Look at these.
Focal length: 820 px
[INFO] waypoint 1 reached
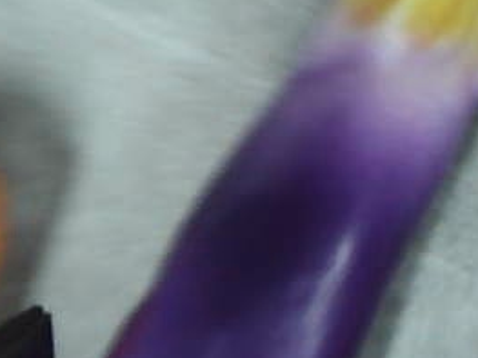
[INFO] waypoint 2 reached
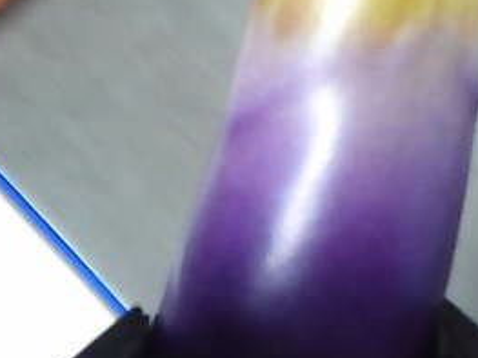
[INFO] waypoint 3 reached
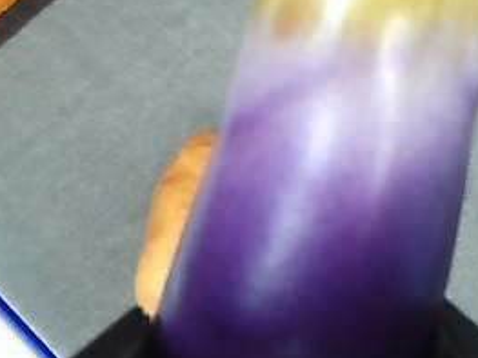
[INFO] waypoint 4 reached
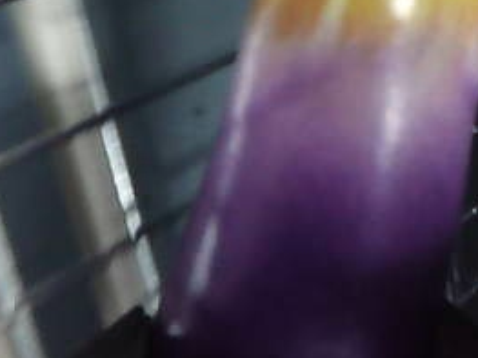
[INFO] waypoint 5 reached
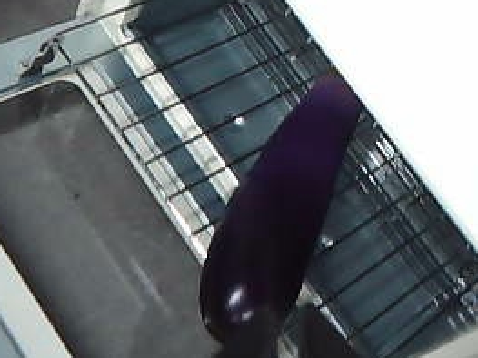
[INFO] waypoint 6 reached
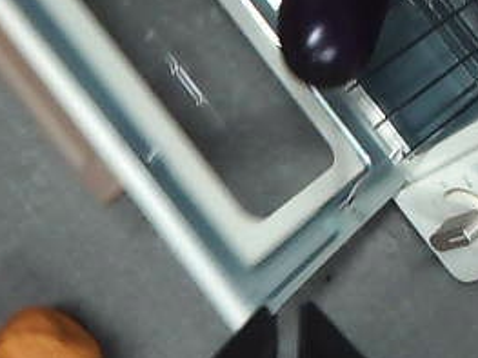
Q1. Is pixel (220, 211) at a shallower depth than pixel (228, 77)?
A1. Yes

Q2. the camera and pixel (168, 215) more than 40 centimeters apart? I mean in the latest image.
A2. No

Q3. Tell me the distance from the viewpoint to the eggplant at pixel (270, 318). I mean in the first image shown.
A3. 13 centimeters

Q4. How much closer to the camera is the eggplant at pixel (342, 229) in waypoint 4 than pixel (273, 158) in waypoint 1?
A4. 4 centimeters

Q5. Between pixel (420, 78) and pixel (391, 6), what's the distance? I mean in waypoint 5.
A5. 4 centimeters

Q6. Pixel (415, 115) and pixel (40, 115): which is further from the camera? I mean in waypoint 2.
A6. Pixel (40, 115)

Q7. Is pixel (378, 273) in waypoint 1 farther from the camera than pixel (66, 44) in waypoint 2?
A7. No

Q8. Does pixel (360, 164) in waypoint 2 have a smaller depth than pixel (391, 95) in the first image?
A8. Yes

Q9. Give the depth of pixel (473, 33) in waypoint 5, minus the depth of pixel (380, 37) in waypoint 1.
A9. 25 centimeters

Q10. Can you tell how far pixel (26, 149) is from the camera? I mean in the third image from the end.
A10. 20 centimeters

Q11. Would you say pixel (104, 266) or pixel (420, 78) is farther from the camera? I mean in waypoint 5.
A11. Pixel (104, 266)

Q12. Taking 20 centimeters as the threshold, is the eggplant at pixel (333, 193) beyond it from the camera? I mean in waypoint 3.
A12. No

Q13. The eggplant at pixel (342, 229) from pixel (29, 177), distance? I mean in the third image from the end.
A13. 13 centimeters

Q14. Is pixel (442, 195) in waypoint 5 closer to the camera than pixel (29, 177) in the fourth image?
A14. No

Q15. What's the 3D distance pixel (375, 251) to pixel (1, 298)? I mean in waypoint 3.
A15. 32 centimeters

